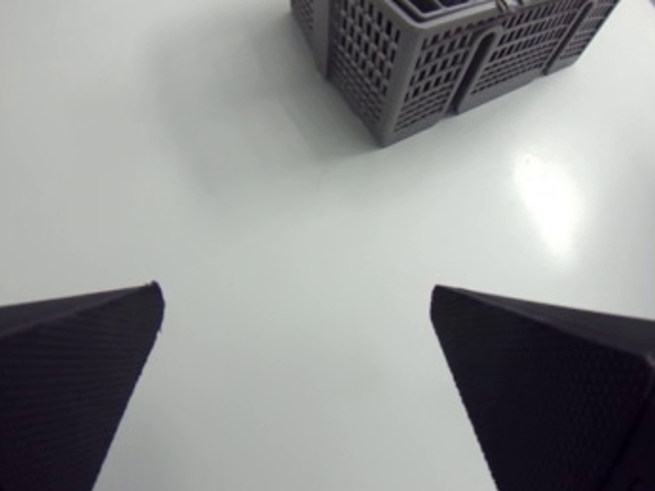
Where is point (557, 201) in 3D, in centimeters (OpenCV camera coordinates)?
(16.1, -2.6, 27.0)

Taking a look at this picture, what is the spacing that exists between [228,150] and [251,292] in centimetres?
9.4

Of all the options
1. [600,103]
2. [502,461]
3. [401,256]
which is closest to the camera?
[502,461]

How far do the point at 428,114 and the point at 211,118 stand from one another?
14.4 cm

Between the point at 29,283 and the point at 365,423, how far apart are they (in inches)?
9.15

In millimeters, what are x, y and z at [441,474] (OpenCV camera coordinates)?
(68, 138, 224)

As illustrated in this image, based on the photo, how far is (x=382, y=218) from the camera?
26.2cm

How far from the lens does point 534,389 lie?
2.85 inches

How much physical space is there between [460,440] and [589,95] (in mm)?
282

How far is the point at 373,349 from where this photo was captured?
24.2 centimetres

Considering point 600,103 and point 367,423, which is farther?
point 600,103

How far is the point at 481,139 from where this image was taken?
27.9cm

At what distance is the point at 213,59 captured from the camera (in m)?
0.29

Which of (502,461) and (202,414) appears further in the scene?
(202,414)

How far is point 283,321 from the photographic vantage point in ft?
0.80

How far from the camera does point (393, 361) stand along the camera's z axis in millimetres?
241

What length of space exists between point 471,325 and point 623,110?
322mm

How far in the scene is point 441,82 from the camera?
223 mm

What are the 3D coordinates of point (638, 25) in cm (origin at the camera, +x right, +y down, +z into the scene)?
(34.2, -21.8, 32.6)

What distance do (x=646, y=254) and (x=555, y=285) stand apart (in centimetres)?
9.4

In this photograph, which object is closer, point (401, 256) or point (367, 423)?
point (367, 423)

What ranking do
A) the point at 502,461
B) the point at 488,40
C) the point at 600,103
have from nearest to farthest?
the point at 502,461 → the point at 488,40 → the point at 600,103

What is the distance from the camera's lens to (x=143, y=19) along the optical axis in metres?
0.30
